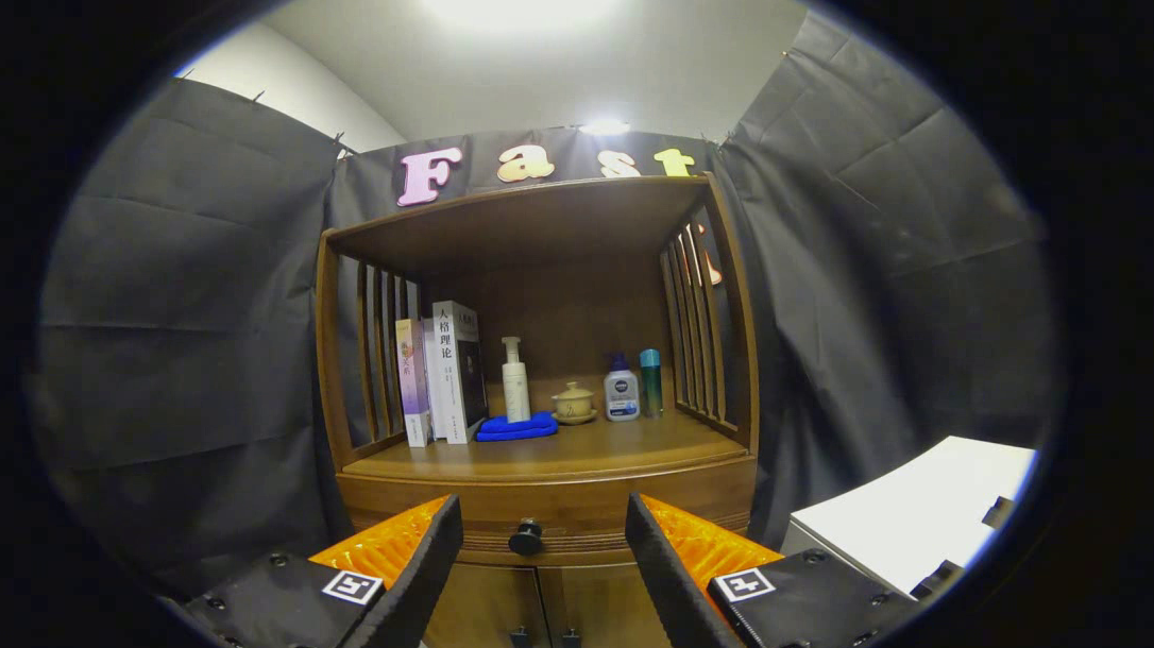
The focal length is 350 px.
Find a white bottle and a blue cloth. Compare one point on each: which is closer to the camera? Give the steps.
White bottle: pixel (514, 371), depth ≈ 64.1 cm
Blue cloth: pixel (495, 429), depth ≈ 57.6 cm
Comparison: 57.6 < 64.1
Closer to the camera: blue cloth
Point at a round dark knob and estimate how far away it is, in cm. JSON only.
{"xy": [524, 543], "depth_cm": 35.7}
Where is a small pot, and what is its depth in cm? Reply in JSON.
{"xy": [571, 399], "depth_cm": 64.0}
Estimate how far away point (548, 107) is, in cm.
200.5
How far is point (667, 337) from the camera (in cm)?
71.4
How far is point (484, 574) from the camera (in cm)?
37.9
